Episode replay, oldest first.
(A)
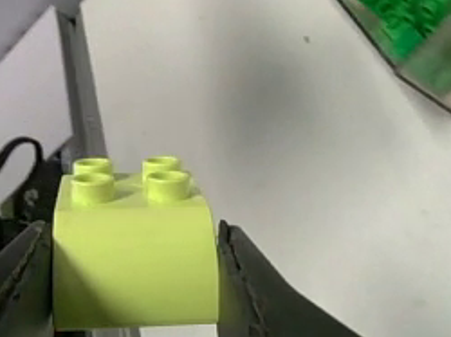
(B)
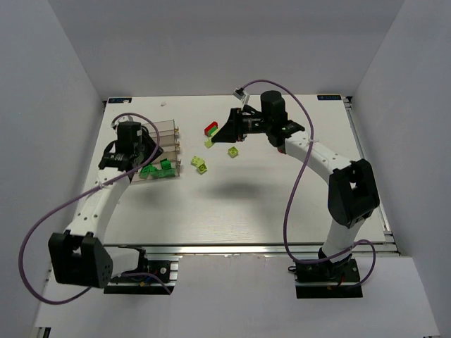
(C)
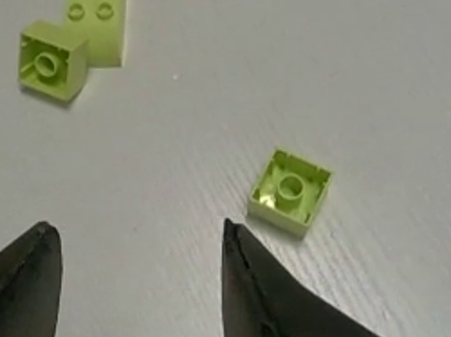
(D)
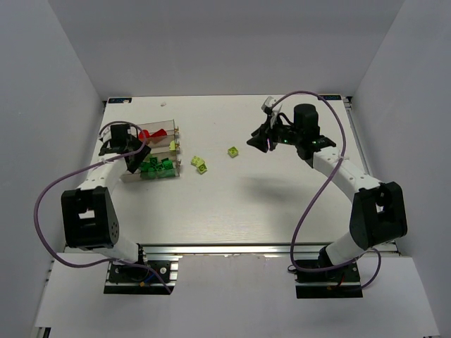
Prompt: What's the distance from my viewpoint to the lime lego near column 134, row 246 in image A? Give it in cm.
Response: Roughly 13.6 centimetres

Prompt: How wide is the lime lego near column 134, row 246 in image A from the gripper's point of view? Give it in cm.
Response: Roughly 3.1 centimetres

